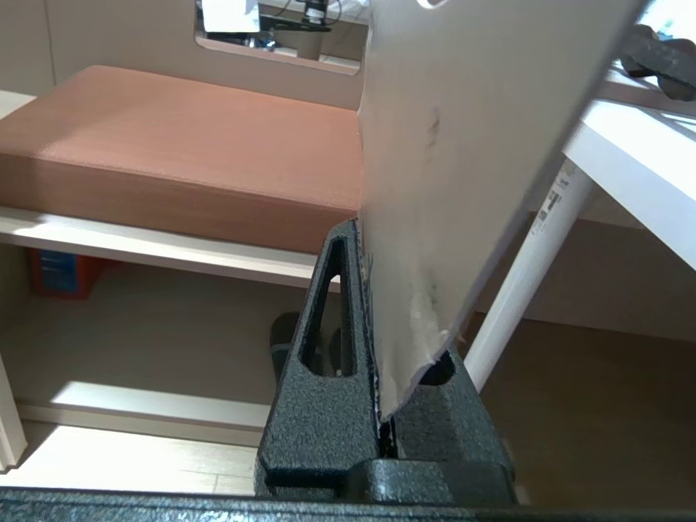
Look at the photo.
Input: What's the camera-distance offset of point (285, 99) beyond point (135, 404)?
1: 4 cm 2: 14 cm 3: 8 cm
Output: 2
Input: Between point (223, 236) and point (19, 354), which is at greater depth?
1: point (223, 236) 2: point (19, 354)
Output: 2
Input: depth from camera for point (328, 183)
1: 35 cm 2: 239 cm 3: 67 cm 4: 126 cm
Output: 3
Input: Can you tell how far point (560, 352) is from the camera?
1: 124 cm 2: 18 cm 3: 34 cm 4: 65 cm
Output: 1
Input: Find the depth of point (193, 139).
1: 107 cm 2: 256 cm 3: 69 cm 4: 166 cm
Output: 3
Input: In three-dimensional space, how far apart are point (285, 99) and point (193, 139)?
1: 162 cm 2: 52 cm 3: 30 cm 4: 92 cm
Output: 3
